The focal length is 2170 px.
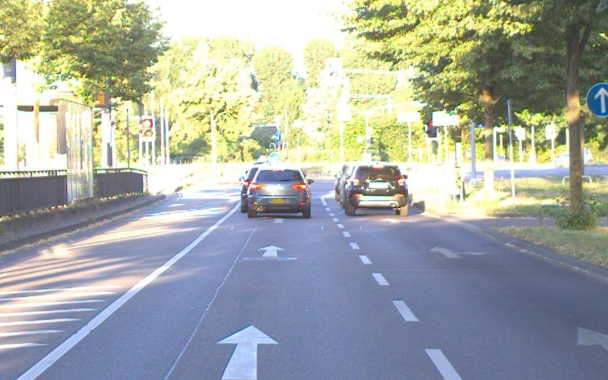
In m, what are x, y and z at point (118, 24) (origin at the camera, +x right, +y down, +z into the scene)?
(-4.43, -3.92, 51.72)

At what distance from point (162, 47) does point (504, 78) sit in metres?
9.83

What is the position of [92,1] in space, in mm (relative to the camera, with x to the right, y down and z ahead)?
(-5011, -4435, 51289)

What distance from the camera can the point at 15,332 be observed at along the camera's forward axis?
2016 cm

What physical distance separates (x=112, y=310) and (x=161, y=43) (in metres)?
39.6

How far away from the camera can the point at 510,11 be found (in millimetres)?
40052

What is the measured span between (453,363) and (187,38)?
55.3 metres

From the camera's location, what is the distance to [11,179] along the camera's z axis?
4048cm

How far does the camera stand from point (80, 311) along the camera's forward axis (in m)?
23.1

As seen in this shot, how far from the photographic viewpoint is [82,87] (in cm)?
6298

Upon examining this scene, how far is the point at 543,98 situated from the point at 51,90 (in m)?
22.4

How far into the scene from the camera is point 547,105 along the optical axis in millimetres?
69897

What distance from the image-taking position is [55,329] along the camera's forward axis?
66.7ft

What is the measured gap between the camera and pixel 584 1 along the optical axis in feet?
114

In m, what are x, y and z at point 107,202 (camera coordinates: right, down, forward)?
(-5.29, 0.33, 58.24)

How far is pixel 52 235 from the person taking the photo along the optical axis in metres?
42.6

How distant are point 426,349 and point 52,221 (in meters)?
27.9
